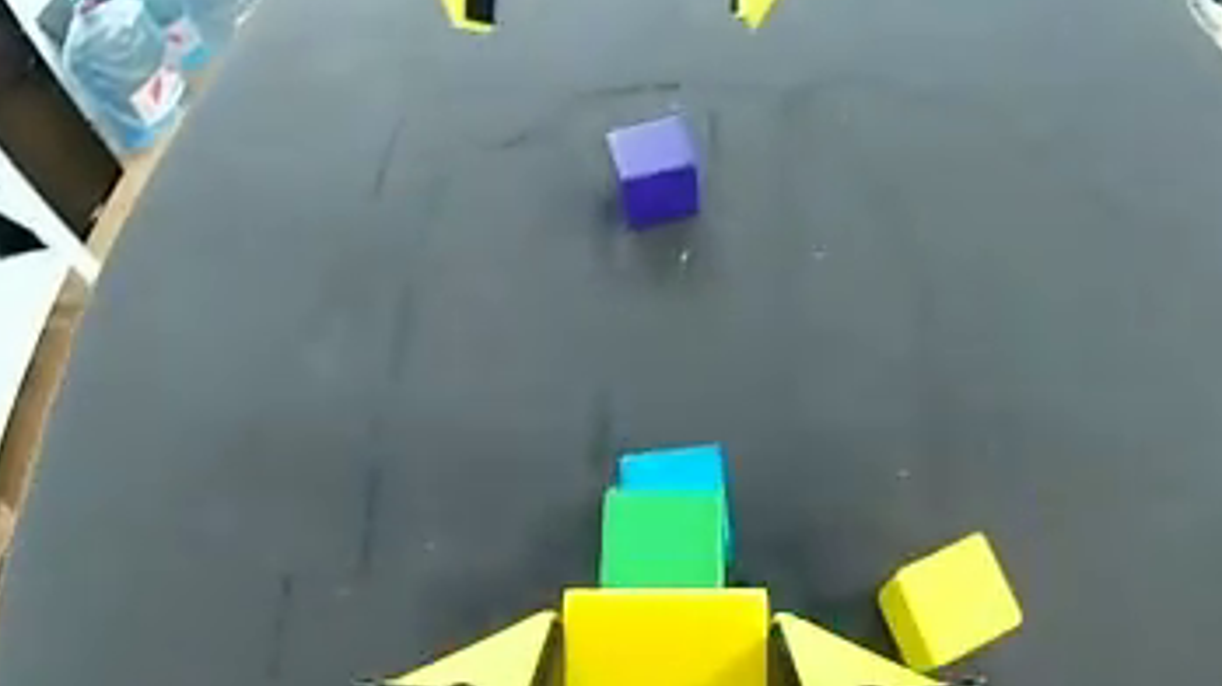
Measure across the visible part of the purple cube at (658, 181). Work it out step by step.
Real span ≈ 3.9 cm
Endpoints: (647, 124), (666, 217)
Apparent span = √((666 - 647)² + (217 - 124)²) = 95 px
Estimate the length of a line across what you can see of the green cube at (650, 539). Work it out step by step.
Real span ≈ 3.0 cm
Endpoints: (603, 539), (723, 539)
Apparent span = 723 - 603 = 120 px
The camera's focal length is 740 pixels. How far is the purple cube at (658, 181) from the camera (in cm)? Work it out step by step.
Distance from the camera = focal length × real span / apparent span = 740 × 3.9 / 95 = 30.4 cm
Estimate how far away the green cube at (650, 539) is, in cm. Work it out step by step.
Distance from the camera = focal length × real span / apparent span = 740 × 3.0 / 120 = 18.5 cm
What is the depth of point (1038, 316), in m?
0.269
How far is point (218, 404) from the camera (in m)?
0.280
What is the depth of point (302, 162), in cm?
35.3
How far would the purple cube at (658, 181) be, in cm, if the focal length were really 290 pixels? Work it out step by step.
Distance from the camera = focal length × real span / apparent span = 290 × 3.9 / 95 = 11.9 cm
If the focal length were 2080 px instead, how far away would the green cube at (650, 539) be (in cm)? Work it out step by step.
Distance from the camera = focal length × real span / apparent span = 2080 × 3.0 / 120 = 52.0 cm
